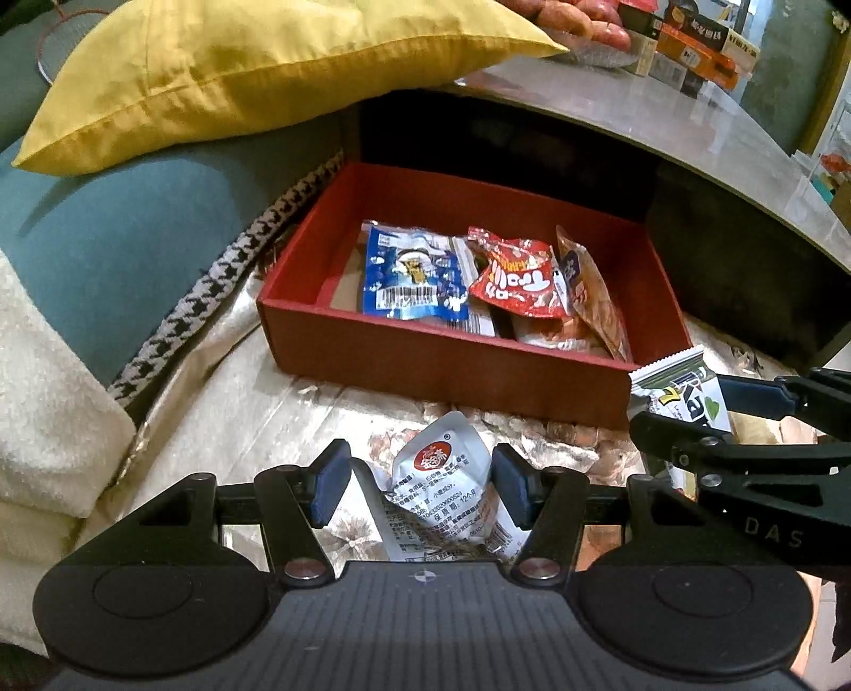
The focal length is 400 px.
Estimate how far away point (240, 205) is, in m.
0.251
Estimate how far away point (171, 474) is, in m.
0.219
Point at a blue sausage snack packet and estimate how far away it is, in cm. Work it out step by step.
Position in the image: (412, 277)
Endpoints: (365, 270), (462, 275)
Size in the image = √((462 − 365)² + (275 − 270)²) = 97 px
True size ≈ 7.0 cm
Distance from the camera = focal length × true size ÷ size in the image = 400 × 7.0 ÷ 97 = 28.9 cm
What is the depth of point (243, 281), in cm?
27.9
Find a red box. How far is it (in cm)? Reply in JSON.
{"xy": [406, 358], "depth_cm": 23.4}
